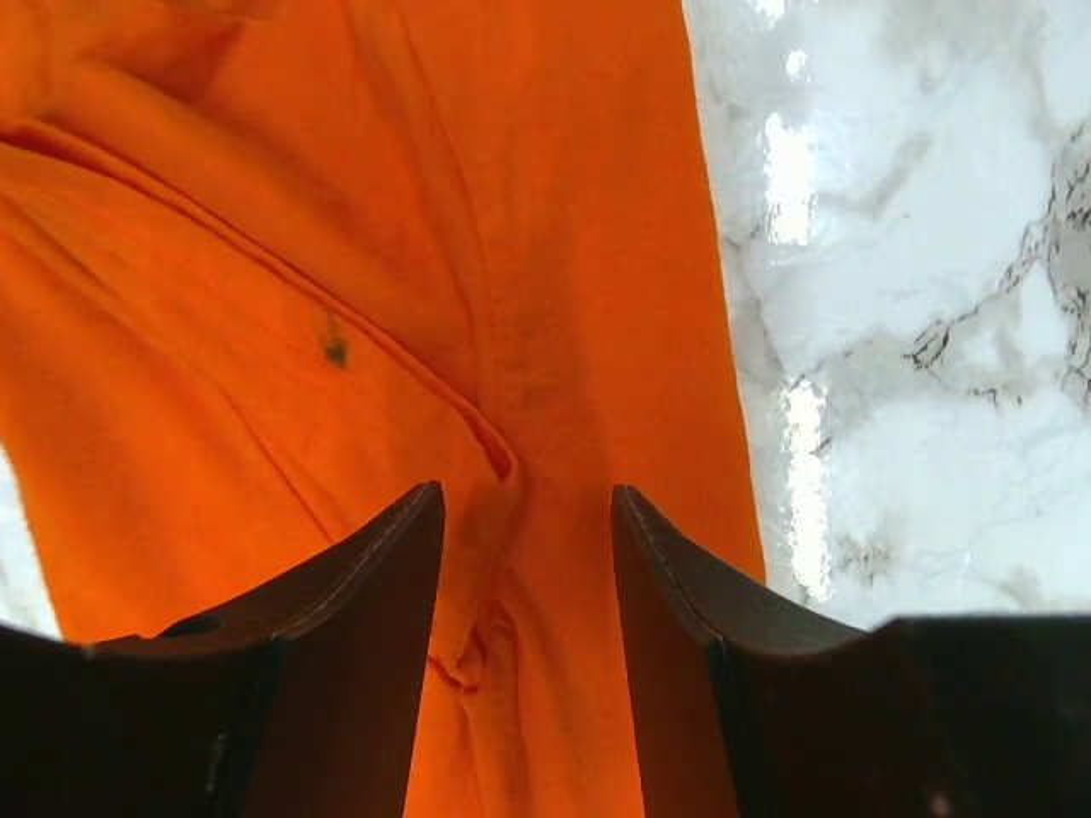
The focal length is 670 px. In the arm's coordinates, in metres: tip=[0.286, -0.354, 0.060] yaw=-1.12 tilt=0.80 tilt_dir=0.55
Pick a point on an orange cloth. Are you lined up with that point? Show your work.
Orange cloth: pixel (338, 254)
Going straight down, the gripper lands at: (535, 480)
Gap right in the image ≈ -0.049 m
Gap up in the image ≈ 0.058 m
Image right, in the arm's axes = (cos(yaw), sin(yaw)) = (cos(-1.12), sin(-1.12)) = (0.436, -0.900)
Image up, in the arm's axes = (-sin(yaw), cos(yaw)) = (0.900, 0.436)
Move = gap right × image right + gap up × image up = -0.049 × (0.436, -0.900) + 0.058 × (0.900, 0.436) = (0.031, 0.069) m
Goal = tip + move = (0.286, -0.354) + (0.031, 0.069) = (0.317, -0.285) m
Distance to move = √(0.031² + 0.069²) = 0.076 m
Lined up (within 0.02 m)? 0.076 ≥ 0.02, so no
